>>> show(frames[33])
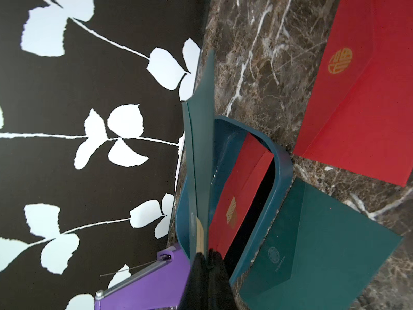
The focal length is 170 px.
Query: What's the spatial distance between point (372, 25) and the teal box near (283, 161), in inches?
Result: It's about 6.5 inches.
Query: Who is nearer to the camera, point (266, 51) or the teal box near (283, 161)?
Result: It's the teal box near (283, 161).
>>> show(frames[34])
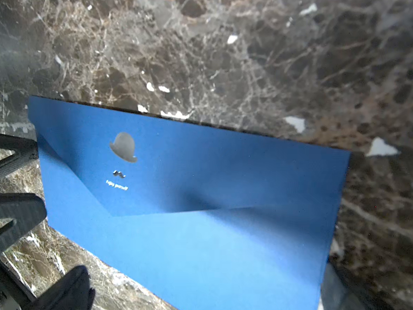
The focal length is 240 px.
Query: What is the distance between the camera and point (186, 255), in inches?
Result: Roughly 5.4 inches from the viewpoint.
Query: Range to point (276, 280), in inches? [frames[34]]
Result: 4.4 inches.
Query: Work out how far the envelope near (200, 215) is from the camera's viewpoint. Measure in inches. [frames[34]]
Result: It's roughly 4.9 inches from the lens.
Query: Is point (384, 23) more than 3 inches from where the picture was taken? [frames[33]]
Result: Yes
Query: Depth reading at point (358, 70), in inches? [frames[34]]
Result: Maybe 3.0 inches.
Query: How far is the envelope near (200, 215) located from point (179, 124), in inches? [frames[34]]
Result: Somewhere around 1.8 inches.
